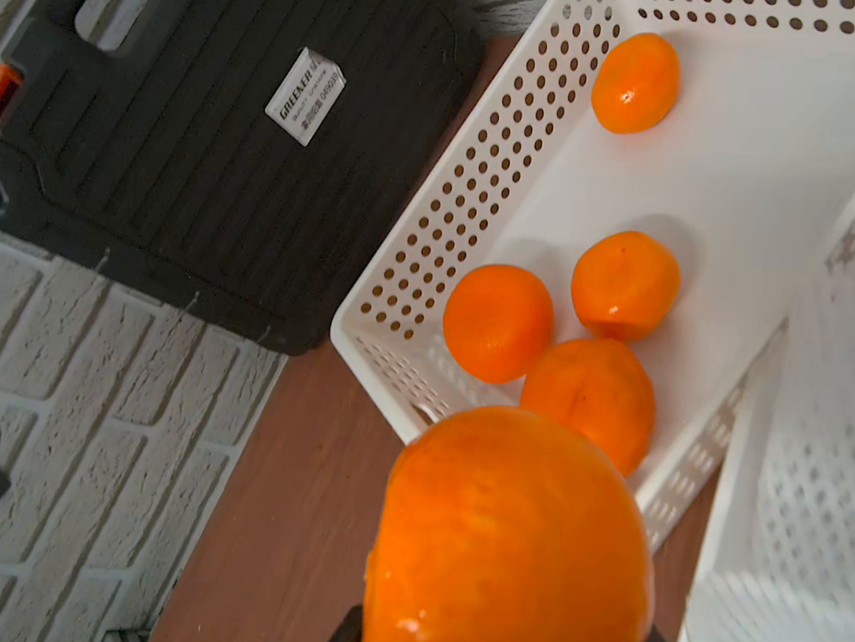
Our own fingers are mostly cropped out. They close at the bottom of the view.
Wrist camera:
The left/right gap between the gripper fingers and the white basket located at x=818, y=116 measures 0.18 metres right.
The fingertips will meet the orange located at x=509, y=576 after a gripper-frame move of 0.00 metres right, 0.03 metres up and 0.01 metres back.
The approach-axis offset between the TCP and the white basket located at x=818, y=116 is 0.25 metres.
